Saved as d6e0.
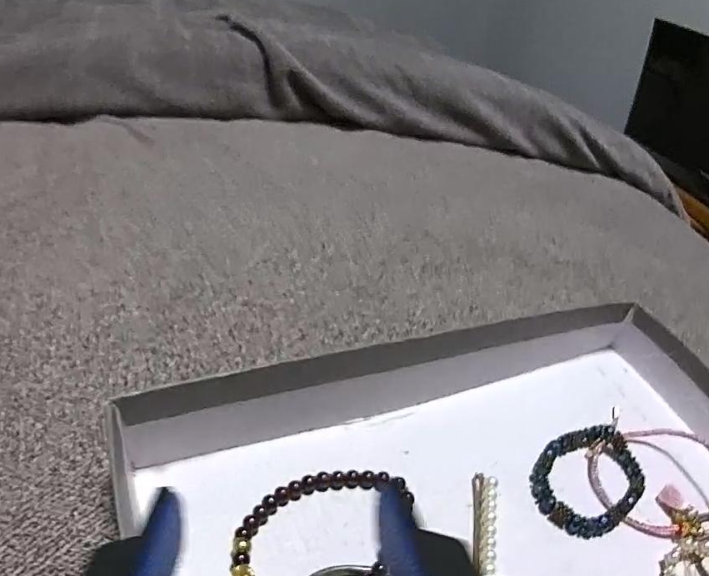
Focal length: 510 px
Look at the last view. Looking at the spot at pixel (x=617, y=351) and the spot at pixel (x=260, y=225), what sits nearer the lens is the spot at pixel (x=617, y=351).
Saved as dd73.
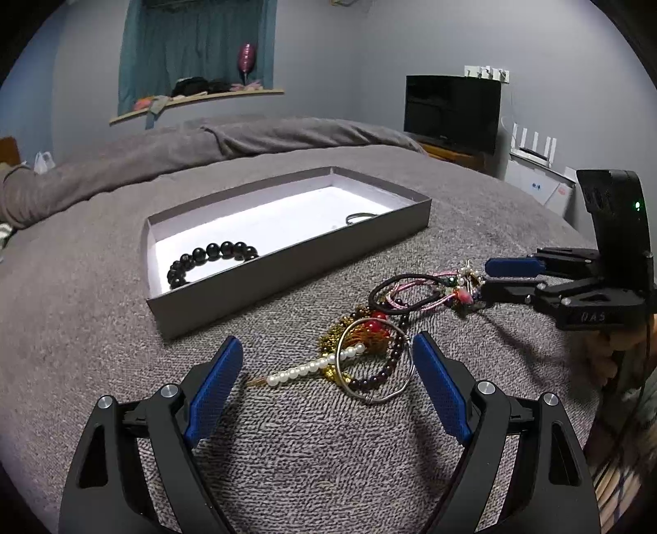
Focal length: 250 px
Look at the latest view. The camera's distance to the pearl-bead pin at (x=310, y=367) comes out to 124 mm.
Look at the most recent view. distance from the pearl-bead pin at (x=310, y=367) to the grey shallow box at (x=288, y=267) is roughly 76 mm
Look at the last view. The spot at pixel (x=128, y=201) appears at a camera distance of 415 mm.
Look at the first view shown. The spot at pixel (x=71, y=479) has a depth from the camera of 151 mm.
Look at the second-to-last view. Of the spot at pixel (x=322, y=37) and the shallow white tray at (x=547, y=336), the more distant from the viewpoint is the spot at pixel (x=322, y=37).
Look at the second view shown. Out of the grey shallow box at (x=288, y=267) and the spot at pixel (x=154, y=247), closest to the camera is the grey shallow box at (x=288, y=267).
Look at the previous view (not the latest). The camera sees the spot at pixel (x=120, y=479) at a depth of 126 mm.
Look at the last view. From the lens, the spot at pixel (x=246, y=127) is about 674 mm away.
